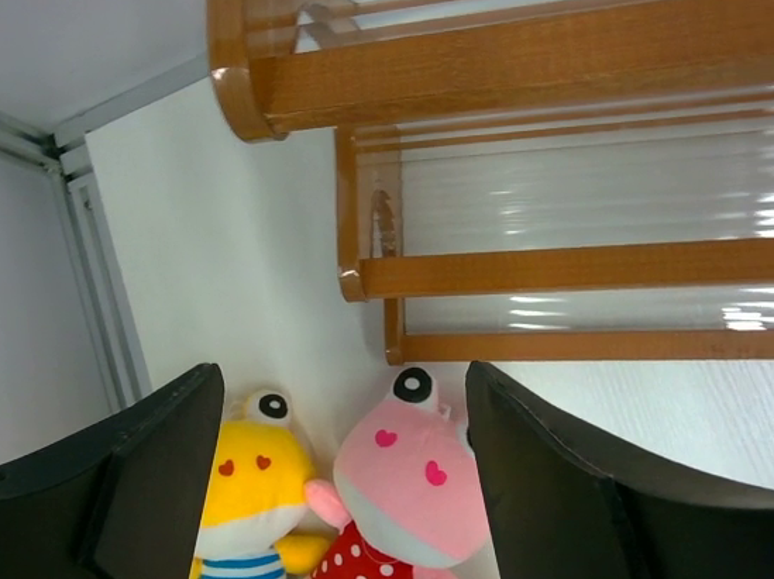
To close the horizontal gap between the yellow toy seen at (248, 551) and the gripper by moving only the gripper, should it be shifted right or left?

Left

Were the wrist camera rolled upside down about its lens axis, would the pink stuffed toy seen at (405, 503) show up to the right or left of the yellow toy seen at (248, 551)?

Left

